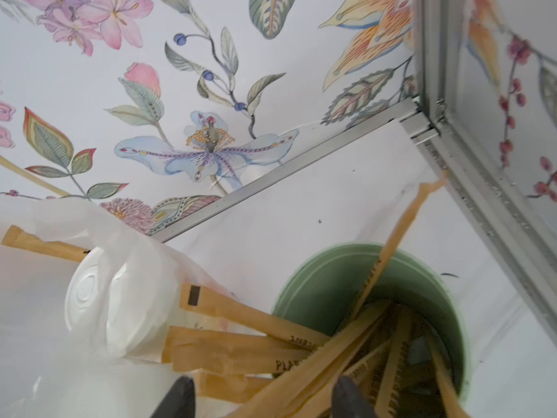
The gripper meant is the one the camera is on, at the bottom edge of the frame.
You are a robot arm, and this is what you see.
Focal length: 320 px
Tell me the sideways offset of the mint-green cup relative to the end effector. (Unit: cm) Roughly is fine.
=> 4 cm to the right
Depth of the mint-green cup from the viewer? (Unit: cm) Roughly is fine.
=> 23 cm
Along the line the hand is pointing, how far ahead of the fingertips does the printed brown stick near [199, 299] lie? (Unit: cm) Roughly is fine.
=> 7 cm
To center the gripper on the printed brown stick near [199, 299], go left or right?
=> Left
